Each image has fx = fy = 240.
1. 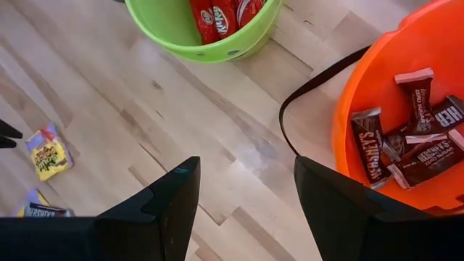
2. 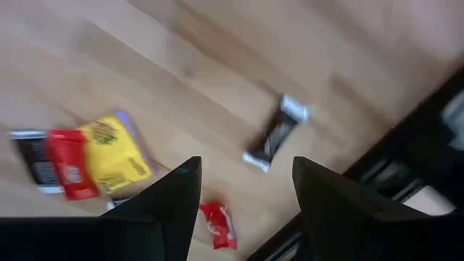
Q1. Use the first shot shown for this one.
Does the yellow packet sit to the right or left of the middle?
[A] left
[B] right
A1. [A] left

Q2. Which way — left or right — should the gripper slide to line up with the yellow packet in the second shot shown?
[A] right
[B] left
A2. [B] left

